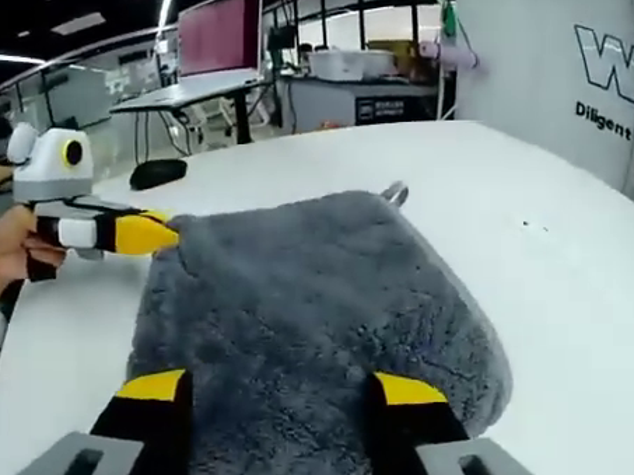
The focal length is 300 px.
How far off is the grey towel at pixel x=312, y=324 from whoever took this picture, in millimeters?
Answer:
Roughly 138 millimeters.
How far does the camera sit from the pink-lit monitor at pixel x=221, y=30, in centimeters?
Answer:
Approximately 60 centimeters.
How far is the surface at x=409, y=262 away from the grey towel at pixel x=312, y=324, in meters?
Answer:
Straight line: 0.06 meters.
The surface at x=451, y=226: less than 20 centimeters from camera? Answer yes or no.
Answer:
no
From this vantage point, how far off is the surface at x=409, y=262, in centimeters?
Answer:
About 16 centimeters.
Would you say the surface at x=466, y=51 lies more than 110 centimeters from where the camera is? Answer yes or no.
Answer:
yes
